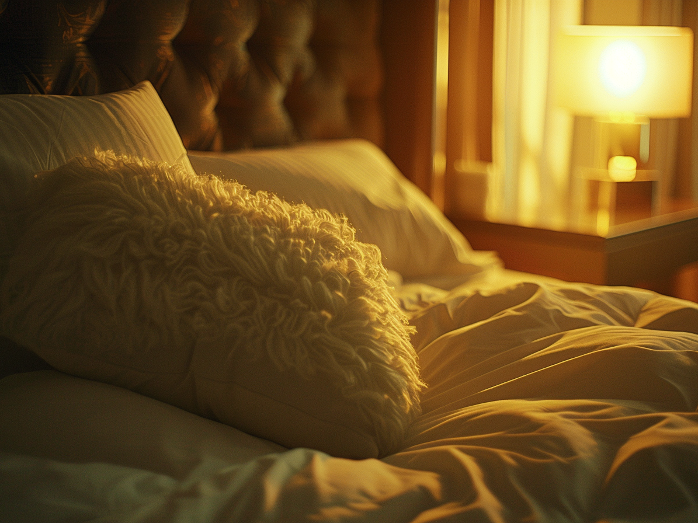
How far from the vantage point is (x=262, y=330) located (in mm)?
588

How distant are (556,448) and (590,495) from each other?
0.17ft

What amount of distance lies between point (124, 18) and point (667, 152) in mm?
2718

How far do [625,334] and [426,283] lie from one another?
0.61 metres

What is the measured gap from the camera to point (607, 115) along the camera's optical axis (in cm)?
200

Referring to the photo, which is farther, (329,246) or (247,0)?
(247,0)

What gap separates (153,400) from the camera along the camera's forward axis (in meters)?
0.60

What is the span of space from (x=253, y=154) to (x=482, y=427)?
0.80 meters

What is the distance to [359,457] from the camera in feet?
1.93

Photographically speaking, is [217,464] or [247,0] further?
[247,0]

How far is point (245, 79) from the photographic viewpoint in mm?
1410

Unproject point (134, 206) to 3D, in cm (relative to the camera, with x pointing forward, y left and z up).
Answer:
(64, 22, 6)

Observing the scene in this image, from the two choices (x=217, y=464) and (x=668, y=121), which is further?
(x=668, y=121)

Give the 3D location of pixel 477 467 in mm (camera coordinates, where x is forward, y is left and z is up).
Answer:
(533, -109, -174)

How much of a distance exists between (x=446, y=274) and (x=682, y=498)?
0.93m

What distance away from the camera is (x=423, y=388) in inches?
29.6

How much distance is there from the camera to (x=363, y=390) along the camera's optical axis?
23.0 inches

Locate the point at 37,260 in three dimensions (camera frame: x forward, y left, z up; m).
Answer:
(0.62, 0.31, 0.00)

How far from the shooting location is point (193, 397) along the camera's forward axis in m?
0.62

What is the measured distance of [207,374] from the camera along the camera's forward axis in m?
0.59

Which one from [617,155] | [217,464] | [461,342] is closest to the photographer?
[217,464]

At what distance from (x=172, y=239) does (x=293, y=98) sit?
105cm

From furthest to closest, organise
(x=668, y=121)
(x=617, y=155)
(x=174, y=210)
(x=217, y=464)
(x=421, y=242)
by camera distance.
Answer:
1. (x=668, y=121)
2. (x=617, y=155)
3. (x=421, y=242)
4. (x=174, y=210)
5. (x=217, y=464)
